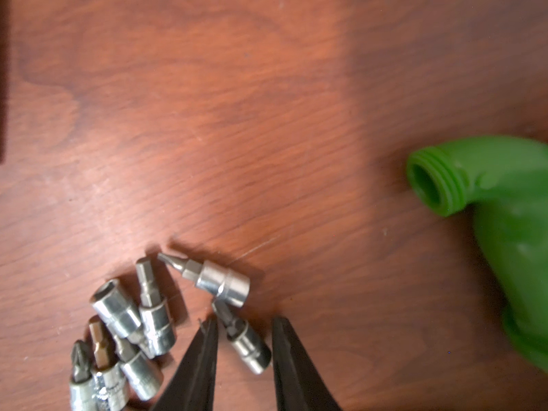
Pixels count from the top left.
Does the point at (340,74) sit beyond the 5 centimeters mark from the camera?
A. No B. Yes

B. Yes

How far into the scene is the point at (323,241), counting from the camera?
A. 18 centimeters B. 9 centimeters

B. 9 centimeters

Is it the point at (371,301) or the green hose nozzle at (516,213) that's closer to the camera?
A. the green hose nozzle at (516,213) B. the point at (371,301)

A. the green hose nozzle at (516,213)

